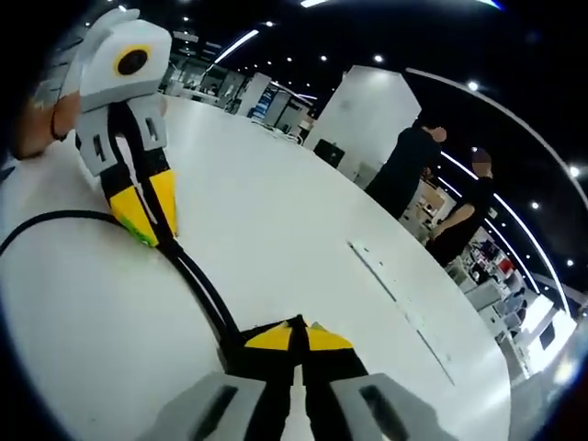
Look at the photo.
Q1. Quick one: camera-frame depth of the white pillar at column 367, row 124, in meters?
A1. 2.110 m, roughly.

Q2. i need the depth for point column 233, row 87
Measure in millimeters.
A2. 4371 mm, roughly.

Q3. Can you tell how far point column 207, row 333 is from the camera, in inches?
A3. I'd say 3.8 in.

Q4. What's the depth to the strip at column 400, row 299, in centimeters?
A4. Around 24.3 cm.

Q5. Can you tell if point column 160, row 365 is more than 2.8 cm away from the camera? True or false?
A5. True.

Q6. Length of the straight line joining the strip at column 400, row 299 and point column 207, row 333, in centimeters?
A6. Somewhere around 25.4 cm.

